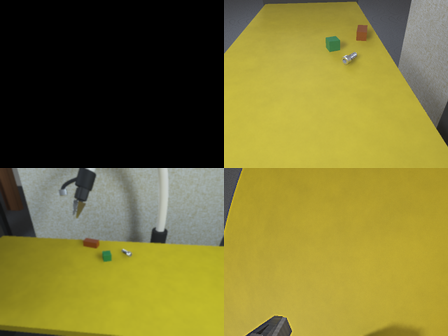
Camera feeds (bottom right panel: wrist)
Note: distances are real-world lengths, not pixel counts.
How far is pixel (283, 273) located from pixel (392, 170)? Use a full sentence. The vector from pixel (283, 273) to pixel (392, 170) has a length of 21.2 centimetres.
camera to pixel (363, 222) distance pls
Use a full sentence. Pixel (363, 222) sits 28.5 centimetres from the camera.
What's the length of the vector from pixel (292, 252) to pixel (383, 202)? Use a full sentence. The distance separating pixel (292, 252) and pixel (383, 202) is roughly 14.9 centimetres.
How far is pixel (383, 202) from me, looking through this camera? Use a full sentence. The picture puts pixel (383, 202) at a depth of 27.1 centimetres.
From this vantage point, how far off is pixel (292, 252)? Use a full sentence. The z-distance from the camera to pixel (292, 252) is 34.3 centimetres.
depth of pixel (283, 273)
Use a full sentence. In this image, the depth of pixel (283, 273) is roughly 35.5 centimetres.
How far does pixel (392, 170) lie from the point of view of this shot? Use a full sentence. The camera depth at pixel (392, 170) is 26.4 centimetres.
